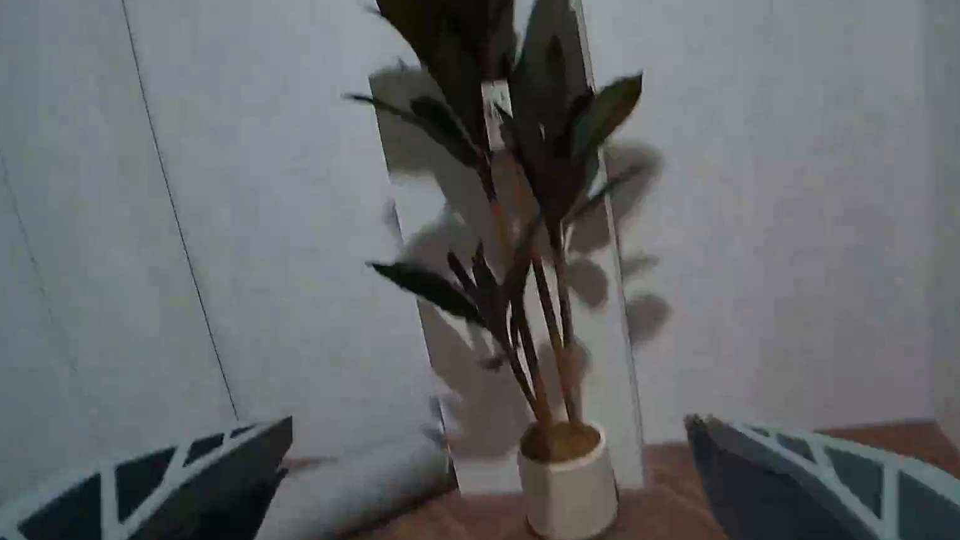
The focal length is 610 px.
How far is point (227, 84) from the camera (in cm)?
164.7
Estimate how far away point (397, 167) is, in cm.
144.2
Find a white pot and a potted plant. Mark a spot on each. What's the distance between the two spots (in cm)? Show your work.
White pot: pixel (569, 496), depth ≈ 134.1 cm
Potted plant: pixel (507, 111), depth ≈ 120.5 cm
Gap across the image ≈ 83.7 cm
Depth gap = 134.1 - 120.5 = 13.6 cm
Distance = √(gap across the image² + depth gap²) = √(83.7² + 13.6²) = 84.8 cm
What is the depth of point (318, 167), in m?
1.661
